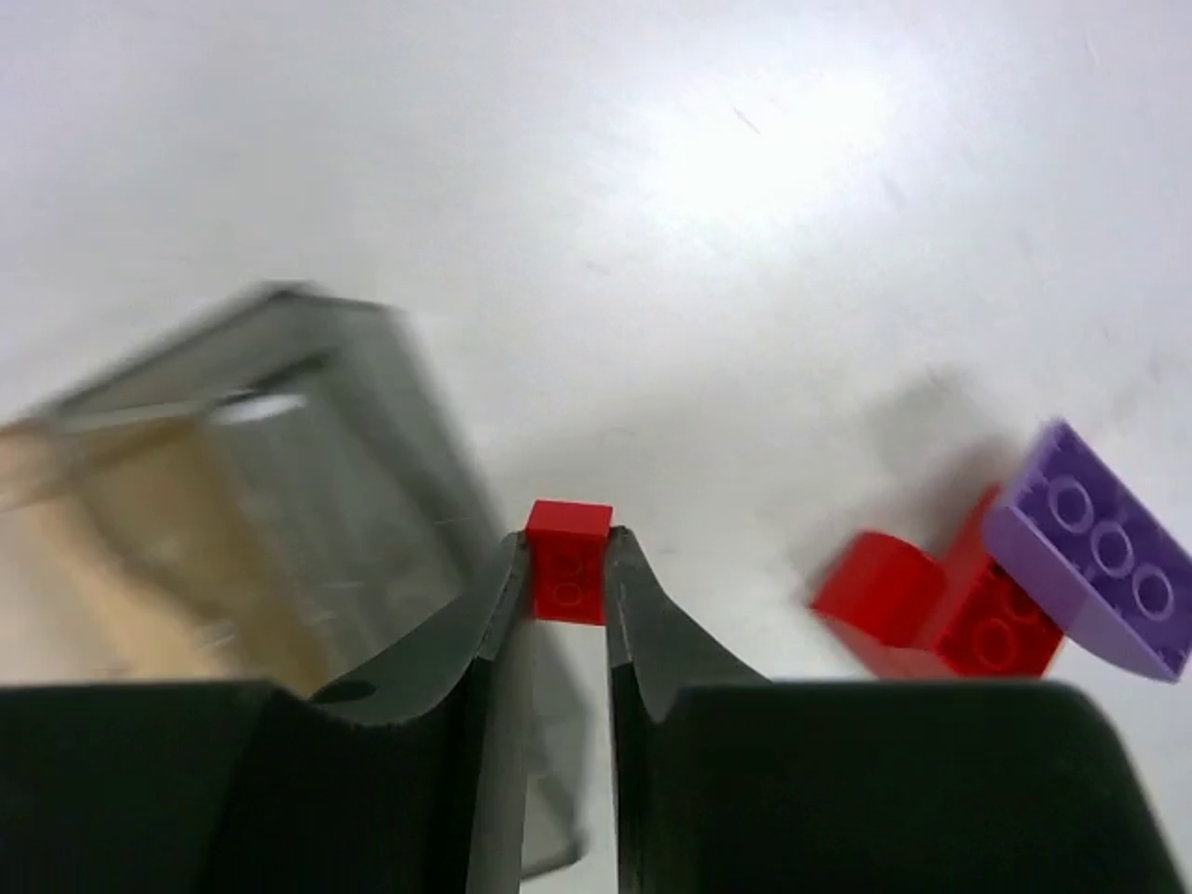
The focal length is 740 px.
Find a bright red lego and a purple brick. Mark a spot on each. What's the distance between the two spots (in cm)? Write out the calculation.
Bright red lego: at (565, 531), depth: about 14.4 cm
Purple brick: at (1077, 541), depth: about 18.5 cm
Offset across the image: about 12.8 cm
Depth offset = 18.5 - 14.4 = 4.1 cm
Straight-line distance = sqrt(offset across the image^2 + depth offset^2) = sqrt(12.8^2 + 4.1^2) = 13.4 cm
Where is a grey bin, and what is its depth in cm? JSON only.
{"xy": [267, 466], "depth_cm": 24.1}
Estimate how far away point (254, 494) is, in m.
0.240
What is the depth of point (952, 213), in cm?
21.0
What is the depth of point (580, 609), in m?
0.151
